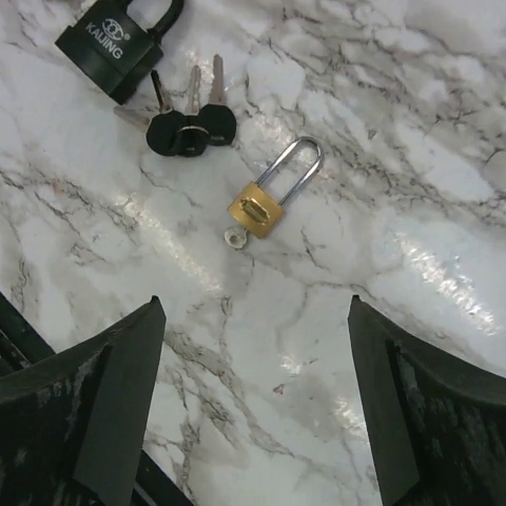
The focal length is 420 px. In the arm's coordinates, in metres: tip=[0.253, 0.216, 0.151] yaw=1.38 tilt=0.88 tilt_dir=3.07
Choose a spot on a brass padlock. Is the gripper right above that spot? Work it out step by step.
Brass padlock: pixel (256, 211)
Going straight down, the gripper lands at: (293, 284)
Error right in the picture: about -0.023 m
Error up in the picture: about 0.050 m
Picture right, in the arm's axes = (cos(yaw), sin(yaw)) = (cos(1.38), sin(1.38)) = (0.190, 0.982)
Picture up, in the arm's axes = (-sin(yaw), cos(yaw)) = (-0.982, 0.190)
Move = error right * picture right + error up * picture up = -0.023 * (0.190, 0.982) + 0.050 * (-0.982, 0.190) = (-0.053, -0.013) m
Goal = tip + move = (0.253, 0.216) + (-0.053, -0.013) = (0.200, 0.203) m
Distance to move = sqrt((-0.053)^2 + (-0.013)^2) = 0.055 m
Lined up (within 0.02 m)? 0.055 >= 0.02, so no
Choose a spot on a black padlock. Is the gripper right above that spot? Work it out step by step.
Black padlock: pixel (106, 44)
Going straight down, the gripper lands at: (293, 284)
Error right in the picture: about -0.116 m
Error up in the picture: about 0.159 m
Picture right, in the arm's axes = (cos(yaw), sin(yaw)) = (cos(1.38), sin(1.38)) = (0.190, 0.982)
Picture up, in the arm's axes = (-sin(yaw), cos(yaw)) = (-0.982, 0.190)
Move = error right * picture right + error up * picture up = -0.116 * (0.190, 0.982) + 0.159 * (-0.982, 0.190) = (-0.178, -0.084) m
Goal = tip + move = (0.253, 0.216) + (-0.178, -0.084) = (0.075, 0.132) m
Distance to move = sqrt((-0.178)^2 + (-0.084)^2) = 0.197 m
Lined up (within 0.02 m)? 0.197 >= 0.02, so no
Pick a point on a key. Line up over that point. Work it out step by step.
Key: pixel (217, 118)
Going straight down, the gripper lands at: (293, 284)
Error right in the picture: about -0.048 m
Error up in the picture: about 0.112 m
Picture right, in the arm's axes = (cos(yaw), sin(yaw)) = (cos(1.38), sin(1.38)) = (0.190, 0.982)
Picture up, in the arm's axes = (-sin(yaw), cos(yaw)) = (-0.982, 0.190)
Move = error right * picture right + error up * picture up = -0.048 * (0.190, 0.982) + 0.112 * (-0.982, 0.190) = (-0.119, -0.026) m
Goal = tip + move = (0.253, 0.216) + (-0.119, -0.026) = (0.134, 0.190) m
Distance to move = sqrt((-0.119)^2 + (-0.026)^2) = 0.122 m
Lined up to begin with (within 0.02 m)? 0.122 >= 0.02, so no
